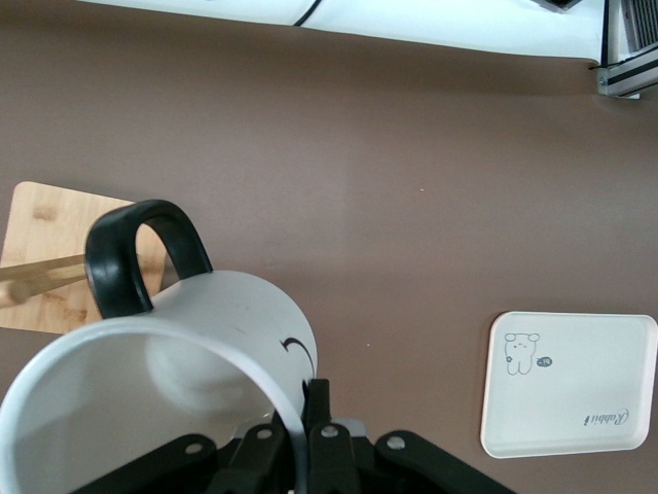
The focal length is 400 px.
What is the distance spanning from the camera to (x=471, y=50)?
0.551 metres

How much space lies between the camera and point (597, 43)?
23.64 inches

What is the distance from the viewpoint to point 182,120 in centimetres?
47.1

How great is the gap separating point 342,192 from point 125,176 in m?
0.260

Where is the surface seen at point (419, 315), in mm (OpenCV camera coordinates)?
(121, 89, 551)

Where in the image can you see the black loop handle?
(140, 251)

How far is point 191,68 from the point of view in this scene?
47.1 centimetres

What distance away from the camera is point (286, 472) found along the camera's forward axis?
4.90 inches

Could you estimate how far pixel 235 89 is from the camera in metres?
0.483

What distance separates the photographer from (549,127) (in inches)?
22.98

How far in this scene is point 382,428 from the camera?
0.546m

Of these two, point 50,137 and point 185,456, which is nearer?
point 185,456

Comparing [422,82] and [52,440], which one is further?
[422,82]

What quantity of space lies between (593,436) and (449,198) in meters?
0.449

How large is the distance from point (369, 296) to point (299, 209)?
148mm

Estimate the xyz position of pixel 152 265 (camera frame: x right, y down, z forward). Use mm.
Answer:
(-210, 16, 463)

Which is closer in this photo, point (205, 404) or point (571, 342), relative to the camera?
point (205, 404)

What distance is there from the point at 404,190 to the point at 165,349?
40.9 cm
